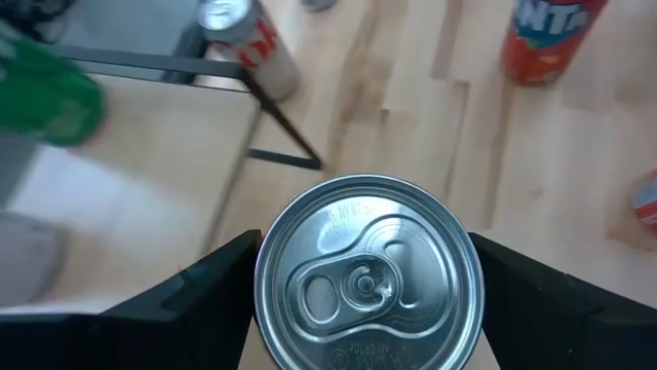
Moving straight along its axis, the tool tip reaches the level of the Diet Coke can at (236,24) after 24.4 centimeters.
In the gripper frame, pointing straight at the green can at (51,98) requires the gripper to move up.
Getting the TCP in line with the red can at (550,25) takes 16.6 centimeters right and 8.8 centimeters up.
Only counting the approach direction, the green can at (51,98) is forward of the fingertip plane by 14.4 centimeters.
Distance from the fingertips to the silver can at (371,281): 2.6 centimeters.
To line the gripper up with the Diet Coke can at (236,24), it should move 9.9 centimeters left and 9.4 centimeters up.
